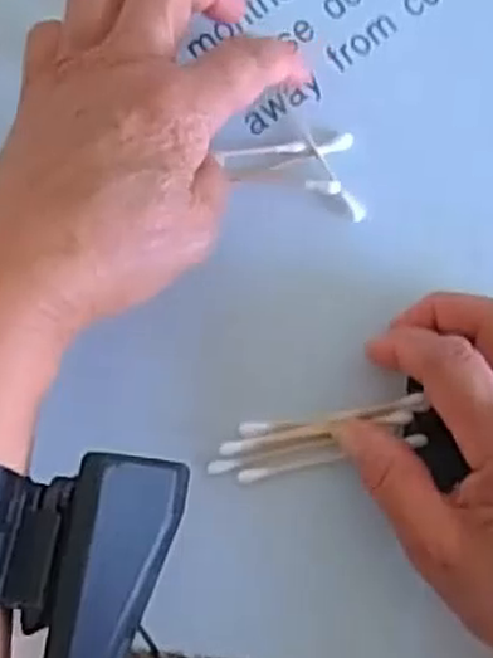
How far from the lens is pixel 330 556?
0.43 meters

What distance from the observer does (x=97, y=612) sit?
267mm

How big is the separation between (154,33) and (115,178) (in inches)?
2.33

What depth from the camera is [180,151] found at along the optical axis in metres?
0.30

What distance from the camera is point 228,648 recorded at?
424mm

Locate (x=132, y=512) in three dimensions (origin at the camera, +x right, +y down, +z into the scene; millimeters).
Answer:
(-33, 53, 272)

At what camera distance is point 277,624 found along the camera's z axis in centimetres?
42.6

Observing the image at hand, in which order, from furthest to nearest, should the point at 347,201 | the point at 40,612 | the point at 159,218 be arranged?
the point at 347,201 > the point at 159,218 > the point at 40,612

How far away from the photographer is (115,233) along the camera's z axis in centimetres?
28.6

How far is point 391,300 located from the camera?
0.36 meters

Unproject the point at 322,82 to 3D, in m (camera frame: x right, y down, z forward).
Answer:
(0.030, -0.098, 0.366)

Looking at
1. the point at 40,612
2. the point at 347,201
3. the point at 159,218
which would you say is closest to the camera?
the point at 40,612

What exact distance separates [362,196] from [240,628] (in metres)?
0.20

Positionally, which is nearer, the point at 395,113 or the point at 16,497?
the point at 16,497

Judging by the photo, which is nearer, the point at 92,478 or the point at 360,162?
the point at 92,478

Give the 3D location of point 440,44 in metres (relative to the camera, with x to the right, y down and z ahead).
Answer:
(0.078, -0.114, 0.365)

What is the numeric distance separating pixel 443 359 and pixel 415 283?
5.7 cm

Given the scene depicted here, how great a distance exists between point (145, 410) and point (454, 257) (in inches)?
5.31

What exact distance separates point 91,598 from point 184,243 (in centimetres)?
11.3

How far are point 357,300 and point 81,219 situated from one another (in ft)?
0.41

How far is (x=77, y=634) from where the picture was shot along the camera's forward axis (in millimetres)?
264

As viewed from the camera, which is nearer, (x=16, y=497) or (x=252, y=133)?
(x=16, y=497)

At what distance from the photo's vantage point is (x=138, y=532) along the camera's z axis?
0.27 m
